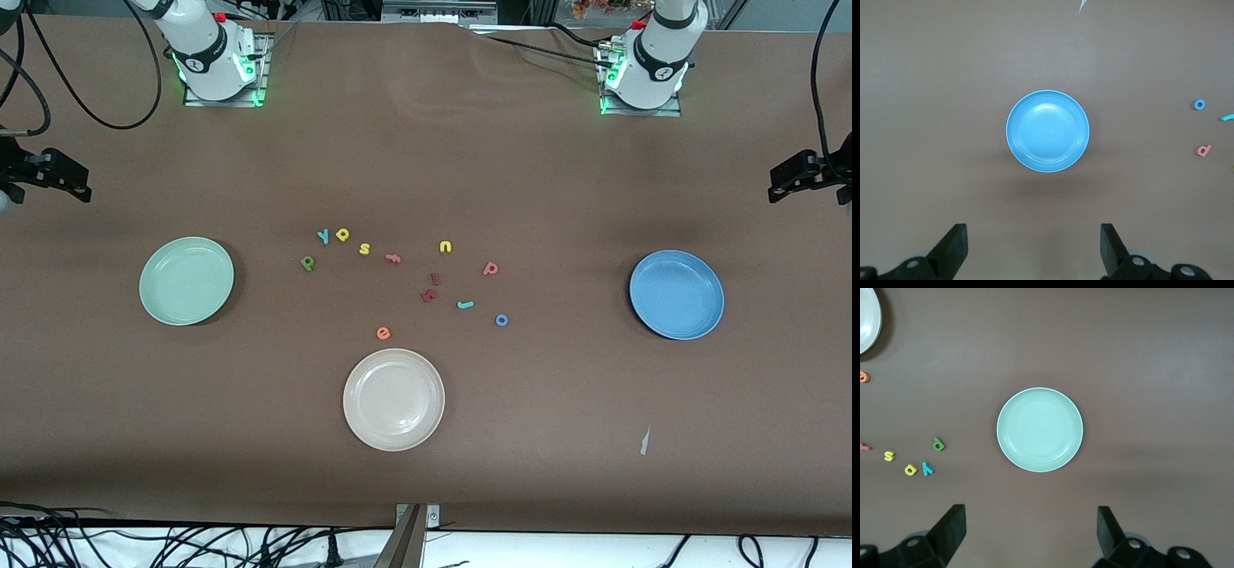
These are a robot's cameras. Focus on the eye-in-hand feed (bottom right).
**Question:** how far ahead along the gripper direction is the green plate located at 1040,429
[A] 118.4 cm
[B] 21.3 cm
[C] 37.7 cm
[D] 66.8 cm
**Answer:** [C] 37.7 cm

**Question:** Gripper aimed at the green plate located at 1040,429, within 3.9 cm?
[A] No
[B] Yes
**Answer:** [B] Yes

